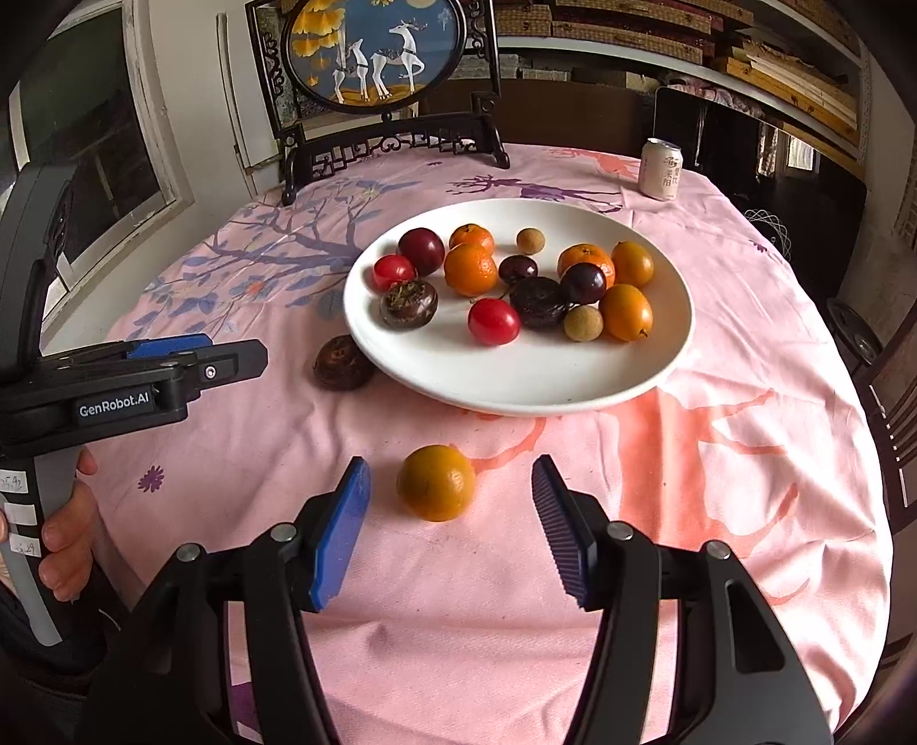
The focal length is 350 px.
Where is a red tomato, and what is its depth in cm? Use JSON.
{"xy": [494, 324], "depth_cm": 21.2}
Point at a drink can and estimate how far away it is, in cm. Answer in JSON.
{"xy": [660, 164], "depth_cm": 37.5}
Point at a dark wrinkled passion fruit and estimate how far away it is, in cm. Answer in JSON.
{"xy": [342, 365], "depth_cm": 21.0}
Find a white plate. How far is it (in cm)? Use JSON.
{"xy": [543, 373], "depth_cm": 21.1}
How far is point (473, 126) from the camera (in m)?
0.515
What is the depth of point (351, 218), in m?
0.404
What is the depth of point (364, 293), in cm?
24.9
